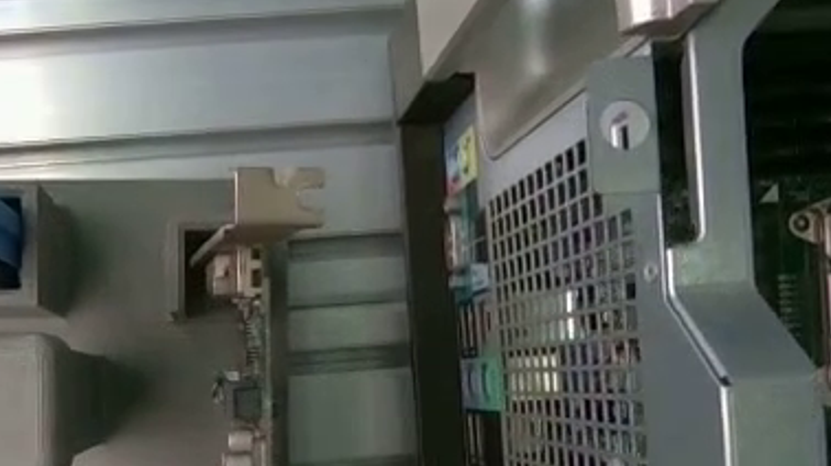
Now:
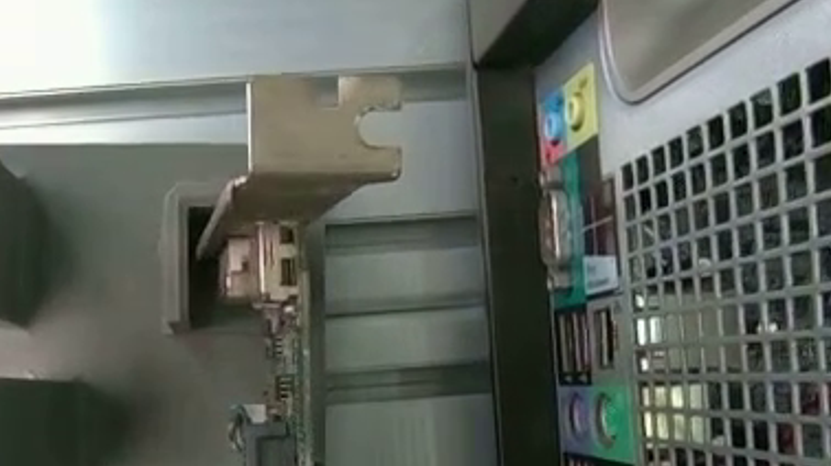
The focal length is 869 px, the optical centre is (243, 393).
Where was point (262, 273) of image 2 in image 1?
[238, 278]
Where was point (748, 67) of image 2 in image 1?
[544, 145]
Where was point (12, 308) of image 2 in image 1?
[55, 302]
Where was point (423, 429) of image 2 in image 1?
[363, 394]
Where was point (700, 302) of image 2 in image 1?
[533, 294]
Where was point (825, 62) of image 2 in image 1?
[572, 150]
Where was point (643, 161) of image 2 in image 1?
[499, 198]
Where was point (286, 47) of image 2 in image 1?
[259, 104]
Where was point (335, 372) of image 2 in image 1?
[296, 351]
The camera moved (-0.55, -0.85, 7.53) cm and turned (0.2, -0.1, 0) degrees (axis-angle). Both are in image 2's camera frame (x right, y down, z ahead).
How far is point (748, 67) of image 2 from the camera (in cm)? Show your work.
Same point in image 1: (544, 145)
Lens distortion: small
Without the rotation = (544, 145) rotated by (-0.2, 0.1, 0) degrees = (545, 148)
Shift in x = 545 - 748 = -203 px
Pixels from centre = 545 - 243 = 302 px
Depth = (focal length · move right - pixels from centre · move ahead) / shift = (869 · (-0.55) - 302 · 7.53) / (-203) = (-477.95 - 2274.06) / (-203) = -2752.01 / (-203) = 13.6 cm
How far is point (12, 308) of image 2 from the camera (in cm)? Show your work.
Same point in image 1: (55, 302)
Lens distortion: small
Without the rotation = (55, 302) rotated by (-0.2, 0.1, 0) degrees = (57, 305)
Shift in x = 57 - 12 = 45 px
Pixels from centre = 57 - 243 = -186 px
Depth = (focal length · move right - pixels from centre · move ahead) / shift = (869 · (-0.55) - (-186) · 7.53) / 45 = (-477.95 - (-1400.58)) / 45 = 922.63 / 45 = 20.5 cm
